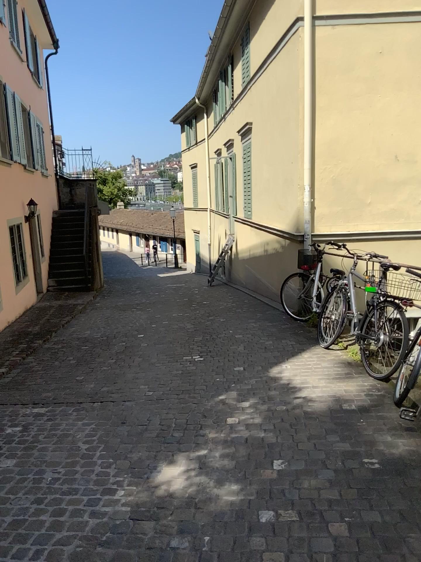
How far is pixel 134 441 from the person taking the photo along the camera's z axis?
3166mm

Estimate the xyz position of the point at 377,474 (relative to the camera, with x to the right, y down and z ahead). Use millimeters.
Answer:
(916, 1076, 2582)

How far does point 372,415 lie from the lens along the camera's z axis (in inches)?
132

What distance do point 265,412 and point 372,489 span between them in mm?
1168

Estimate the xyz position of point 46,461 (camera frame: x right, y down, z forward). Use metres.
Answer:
(-1.05, 1.15, 2.96)

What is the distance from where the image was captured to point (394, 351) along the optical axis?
441cm

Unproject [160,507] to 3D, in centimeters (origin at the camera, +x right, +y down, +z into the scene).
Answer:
(-26, 117, 239)

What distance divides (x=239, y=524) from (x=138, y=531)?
1.57 feet

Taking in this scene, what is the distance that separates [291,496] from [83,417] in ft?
6.17

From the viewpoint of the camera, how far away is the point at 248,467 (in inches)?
108

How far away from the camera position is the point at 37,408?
3.92m

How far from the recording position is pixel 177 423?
134 inches

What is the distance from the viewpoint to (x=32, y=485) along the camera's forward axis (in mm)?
2682

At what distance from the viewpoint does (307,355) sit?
4977 mm

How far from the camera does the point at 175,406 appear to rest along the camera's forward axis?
3.77m

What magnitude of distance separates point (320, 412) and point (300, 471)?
0.86 meters
